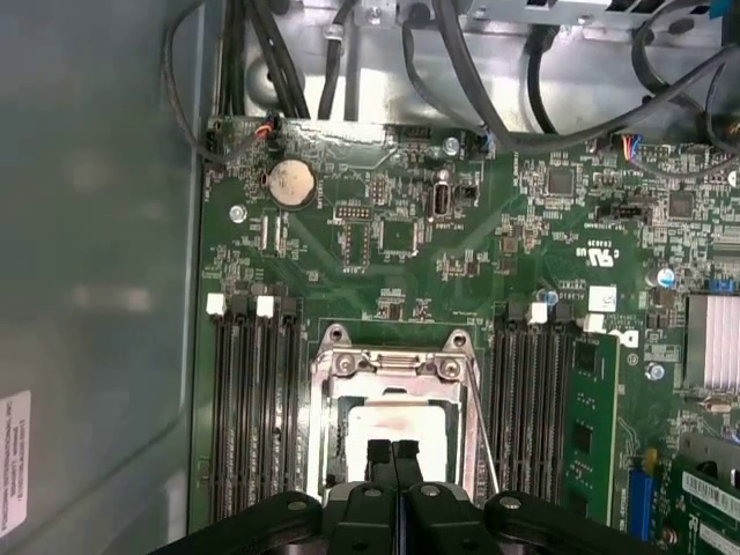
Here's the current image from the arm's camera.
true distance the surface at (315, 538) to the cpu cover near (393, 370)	10.3 cm
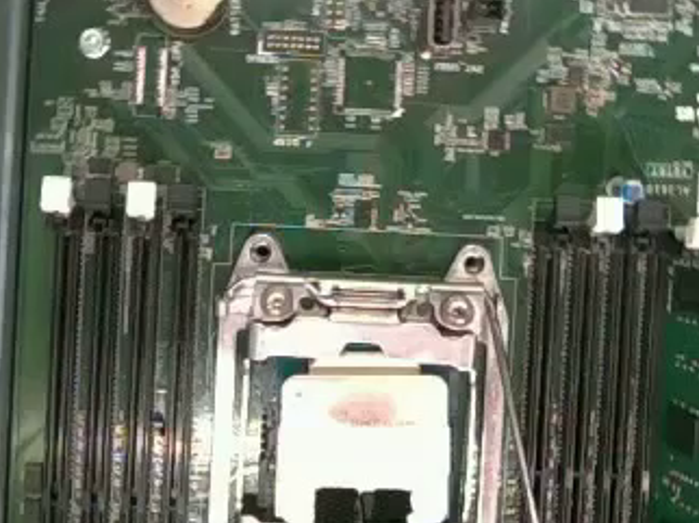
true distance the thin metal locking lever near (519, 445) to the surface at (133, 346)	10.4 cm
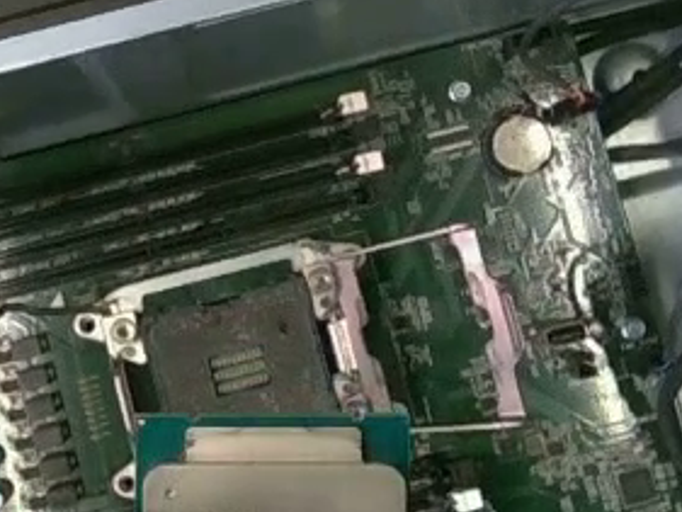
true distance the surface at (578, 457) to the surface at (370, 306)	8.7 cm
